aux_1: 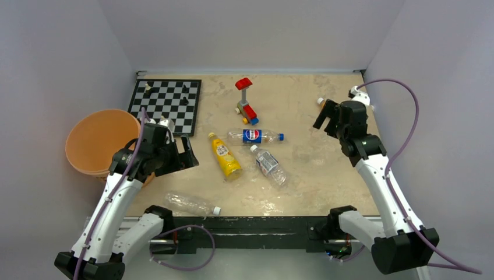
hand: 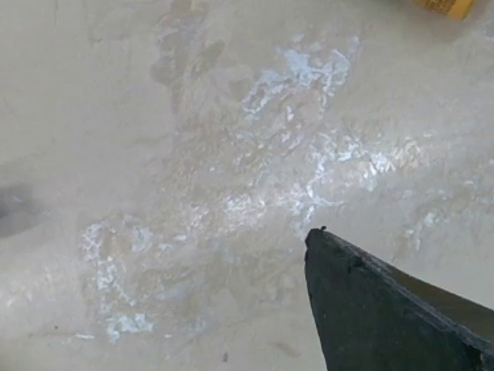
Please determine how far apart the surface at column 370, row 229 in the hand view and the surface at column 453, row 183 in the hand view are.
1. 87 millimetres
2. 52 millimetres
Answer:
2
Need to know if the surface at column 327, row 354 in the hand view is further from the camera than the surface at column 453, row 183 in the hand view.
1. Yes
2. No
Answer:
2
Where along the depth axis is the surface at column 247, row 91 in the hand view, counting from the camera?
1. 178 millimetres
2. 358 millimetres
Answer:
2
